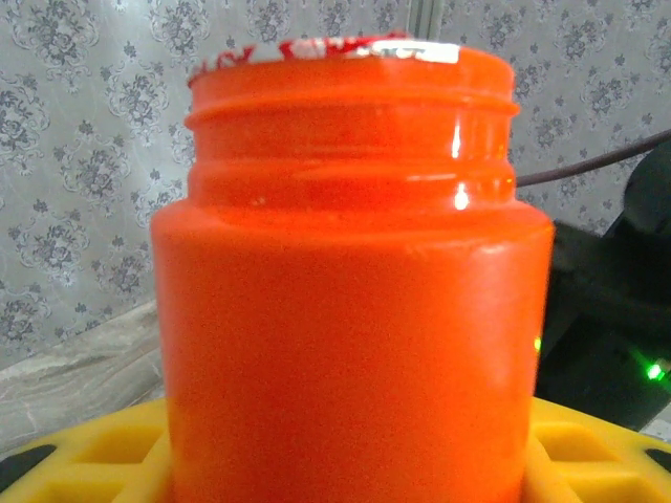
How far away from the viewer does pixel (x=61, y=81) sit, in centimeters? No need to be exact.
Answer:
37 centimetres
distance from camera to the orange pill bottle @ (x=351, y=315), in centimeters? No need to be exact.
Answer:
5 centimetres
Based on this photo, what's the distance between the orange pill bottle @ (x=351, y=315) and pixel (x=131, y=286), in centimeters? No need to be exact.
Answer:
52 centimetres
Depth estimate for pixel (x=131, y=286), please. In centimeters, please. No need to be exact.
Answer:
50 centimetres
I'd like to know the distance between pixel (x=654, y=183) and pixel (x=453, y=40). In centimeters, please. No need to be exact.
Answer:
62 centimetres
